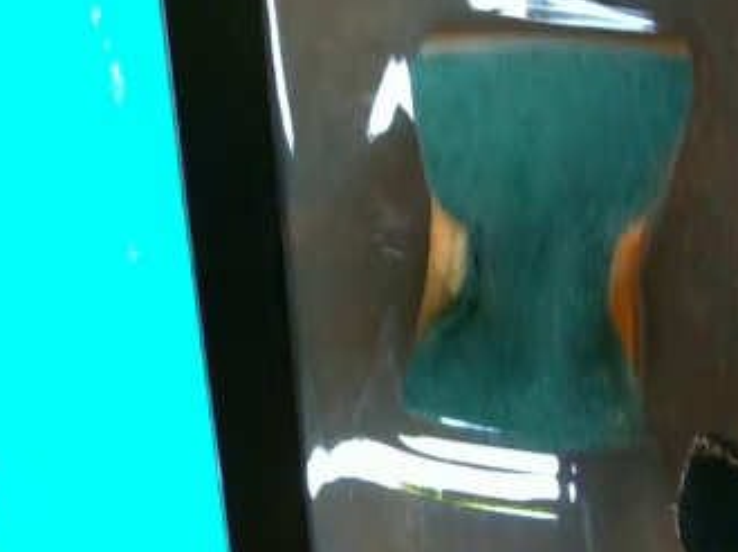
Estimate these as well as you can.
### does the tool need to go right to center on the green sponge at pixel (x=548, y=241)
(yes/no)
yes

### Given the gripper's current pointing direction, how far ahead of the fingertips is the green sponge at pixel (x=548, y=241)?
0.066 m more.

